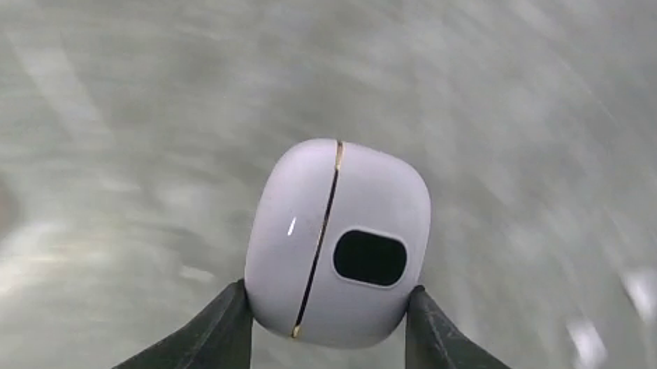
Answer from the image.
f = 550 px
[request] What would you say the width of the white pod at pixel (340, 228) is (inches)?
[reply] Roughly 1.7 inches
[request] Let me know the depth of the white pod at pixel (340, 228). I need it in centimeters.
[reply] Roughly 13.2 centimeters
